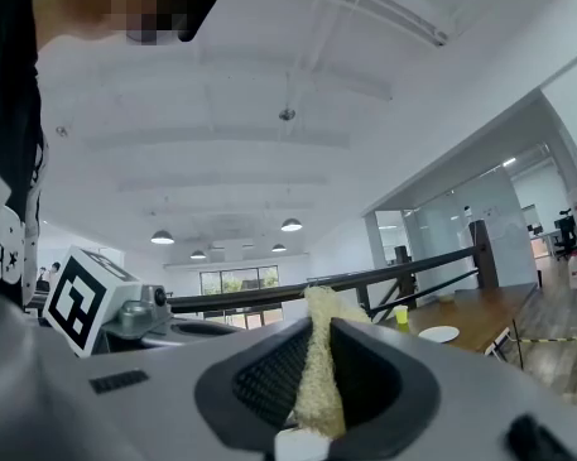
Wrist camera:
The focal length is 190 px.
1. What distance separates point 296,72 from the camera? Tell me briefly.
2.15 m from the camera.
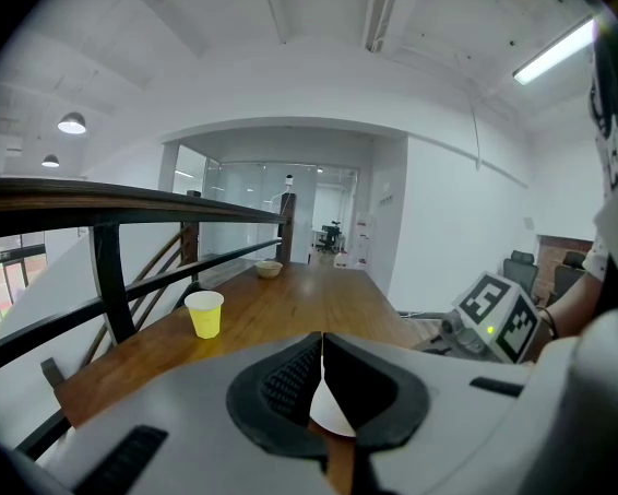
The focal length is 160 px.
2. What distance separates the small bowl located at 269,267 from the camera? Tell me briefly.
0.68 m from the camera.
